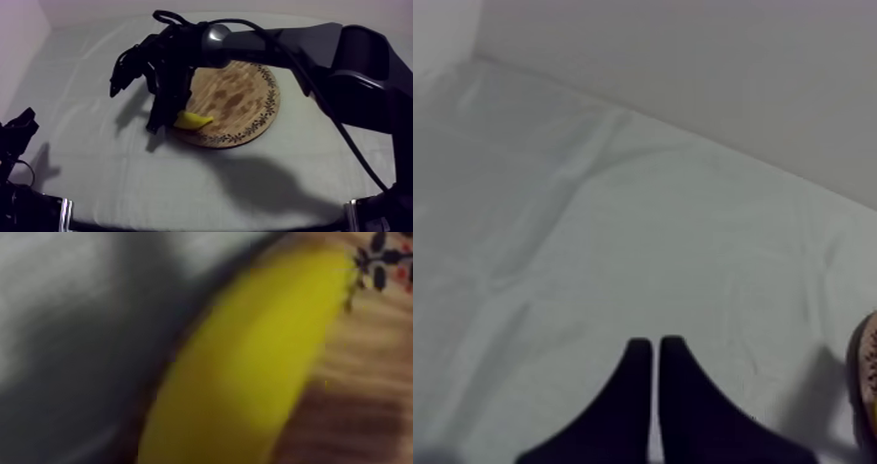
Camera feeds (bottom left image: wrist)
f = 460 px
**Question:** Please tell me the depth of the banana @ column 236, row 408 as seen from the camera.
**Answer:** Its depth is about 9.8 cm.

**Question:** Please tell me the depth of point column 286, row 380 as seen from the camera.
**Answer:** Its depth is about 10.1 cm.

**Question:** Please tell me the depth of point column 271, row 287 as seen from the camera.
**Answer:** Its depth is about 10.5 cm.

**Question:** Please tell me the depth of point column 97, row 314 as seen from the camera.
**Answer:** Its depth is about 13.2 cm.

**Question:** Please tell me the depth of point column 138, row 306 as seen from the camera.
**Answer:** Its depth is about 13.3 cm.

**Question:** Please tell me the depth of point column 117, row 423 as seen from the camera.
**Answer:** Its depth is about 13.8 cm.

